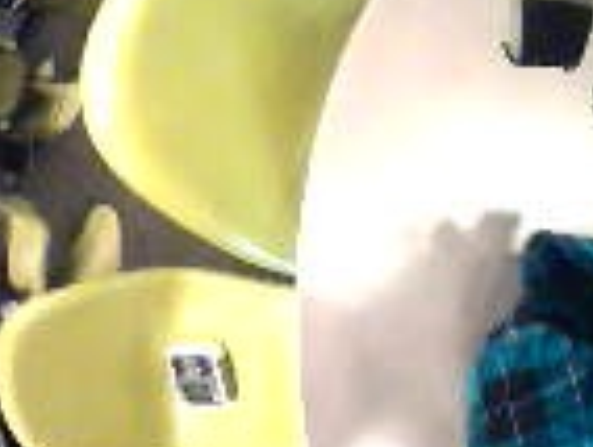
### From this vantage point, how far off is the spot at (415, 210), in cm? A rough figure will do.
20 centimeters

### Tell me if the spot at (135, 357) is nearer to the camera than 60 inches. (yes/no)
yes

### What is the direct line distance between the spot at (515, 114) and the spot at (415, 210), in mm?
93 millimeters

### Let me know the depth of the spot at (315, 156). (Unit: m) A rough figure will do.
0.23 meters

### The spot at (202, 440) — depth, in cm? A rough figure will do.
60 centimeters

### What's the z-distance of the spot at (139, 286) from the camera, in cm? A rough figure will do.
57 centimeters

